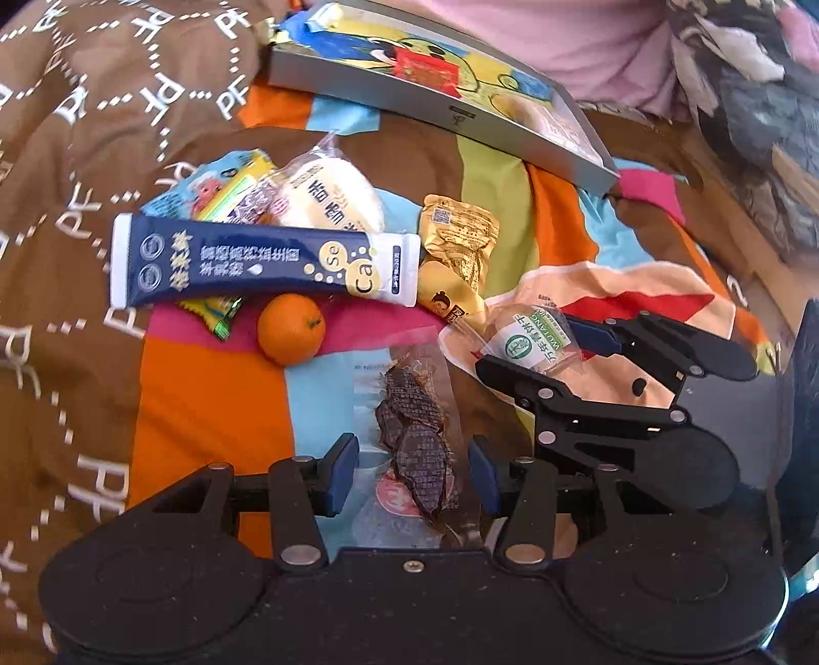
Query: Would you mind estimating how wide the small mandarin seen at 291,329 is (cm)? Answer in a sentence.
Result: To grasp the small mandarin seen at 291,329, the gripper must open about 3.6 cm.
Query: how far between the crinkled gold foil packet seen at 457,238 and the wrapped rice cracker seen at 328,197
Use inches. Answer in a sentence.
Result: Between the crinkled gold foil packet seen at 457,238 and the wrapped rice cracker seen at 328,197, the distance is 4.1 in.
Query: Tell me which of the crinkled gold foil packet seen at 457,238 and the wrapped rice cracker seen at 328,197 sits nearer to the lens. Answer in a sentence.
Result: From the camera's viewpoint, the closer of the crinkled gold foil packet seen at 457,238 and the wrapped rice cracker seen at 328,197 is the wrapped rice cracker.
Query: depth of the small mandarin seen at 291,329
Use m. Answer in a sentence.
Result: Seen from the camera, the small mandarin seen at 291,329 lies at a depth of 0.178 m.
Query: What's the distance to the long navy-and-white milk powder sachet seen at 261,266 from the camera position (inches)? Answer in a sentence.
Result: The distance from the camera to the long navy-and-white milk powder sachet seen at 261,266 is 6.8 in.
